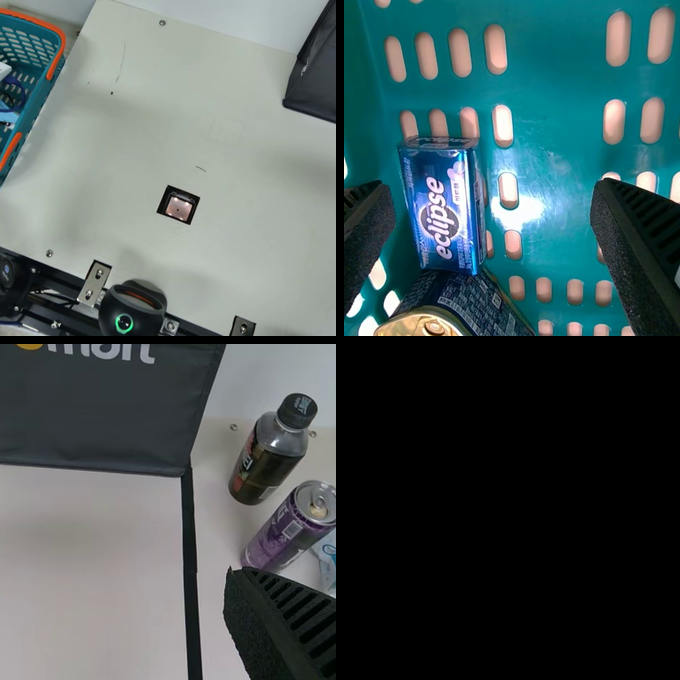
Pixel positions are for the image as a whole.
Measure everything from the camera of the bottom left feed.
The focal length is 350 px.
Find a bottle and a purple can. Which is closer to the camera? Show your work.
Bottle: at (270, 453), depth ~ 43.0 cm
Purple can: at (289, 530), depth ~ 37.0 cm
Compare the depths: 37.0 < 43.0
Answer: purple can
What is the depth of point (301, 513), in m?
0.350
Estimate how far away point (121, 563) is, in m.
0.474
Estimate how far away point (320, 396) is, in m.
0.568
